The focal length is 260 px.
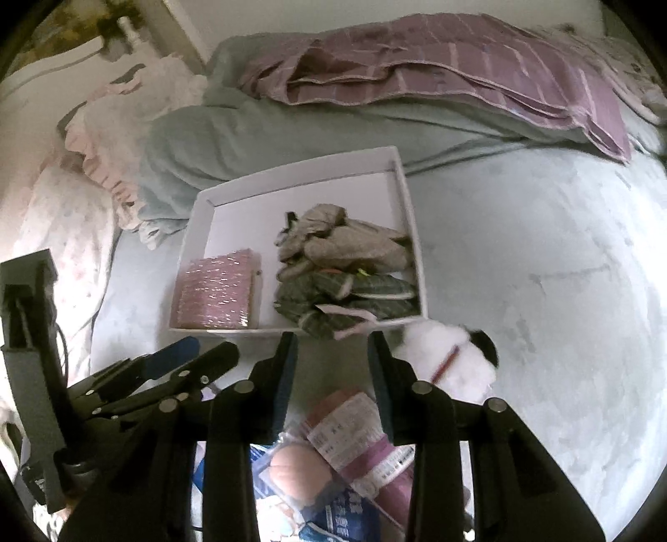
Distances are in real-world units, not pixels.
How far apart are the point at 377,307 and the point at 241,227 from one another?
212 millimetres

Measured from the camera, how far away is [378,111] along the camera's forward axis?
23.7 centimetres

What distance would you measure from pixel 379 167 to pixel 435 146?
2.91 inches

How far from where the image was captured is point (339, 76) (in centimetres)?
23.4

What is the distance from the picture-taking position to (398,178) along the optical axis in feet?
0.799

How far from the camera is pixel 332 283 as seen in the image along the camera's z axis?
17.5 cm

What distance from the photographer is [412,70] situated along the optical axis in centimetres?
20.0

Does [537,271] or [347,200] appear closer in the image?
[537,271]

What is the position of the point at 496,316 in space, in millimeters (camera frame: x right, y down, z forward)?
(142, 35, 185)

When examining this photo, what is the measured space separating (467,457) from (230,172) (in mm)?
407

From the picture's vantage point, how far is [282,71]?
24.4 centimetres

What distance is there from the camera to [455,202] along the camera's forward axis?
0.825 feet

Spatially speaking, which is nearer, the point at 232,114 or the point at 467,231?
the point at 467,231

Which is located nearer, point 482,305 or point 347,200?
point 482,305

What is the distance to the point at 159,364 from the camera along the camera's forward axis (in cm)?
15.6

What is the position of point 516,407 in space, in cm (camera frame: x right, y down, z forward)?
(14.8, 10.5, 14.3)

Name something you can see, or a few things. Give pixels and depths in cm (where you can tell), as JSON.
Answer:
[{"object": "mauve striped quilt", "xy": [458, 71]}, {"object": "small white fluffy plush toy", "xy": [448, 359], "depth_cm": 15.5}]

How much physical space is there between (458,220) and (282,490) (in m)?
0.309
